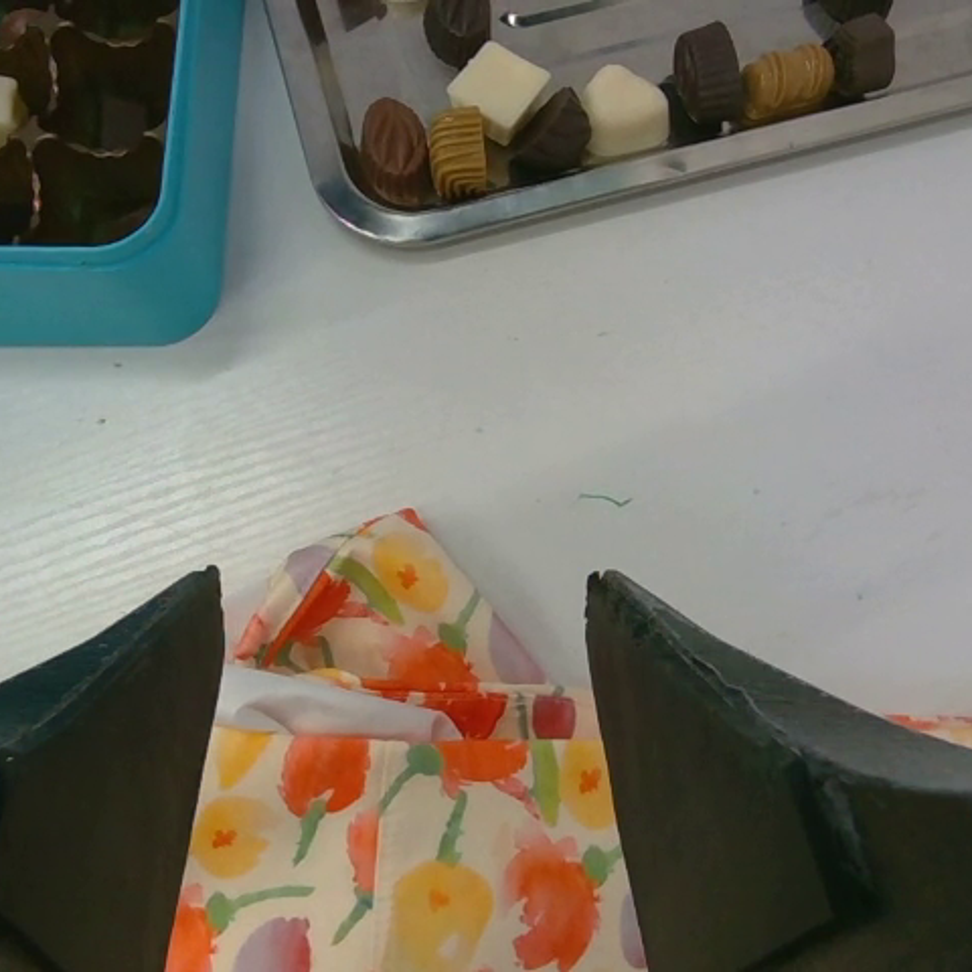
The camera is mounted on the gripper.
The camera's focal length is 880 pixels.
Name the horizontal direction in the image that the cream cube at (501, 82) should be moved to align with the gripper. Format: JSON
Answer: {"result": "left"}
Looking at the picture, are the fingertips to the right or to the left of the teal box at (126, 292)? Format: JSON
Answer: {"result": "right"}
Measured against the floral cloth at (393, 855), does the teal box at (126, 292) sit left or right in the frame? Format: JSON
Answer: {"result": "left"}
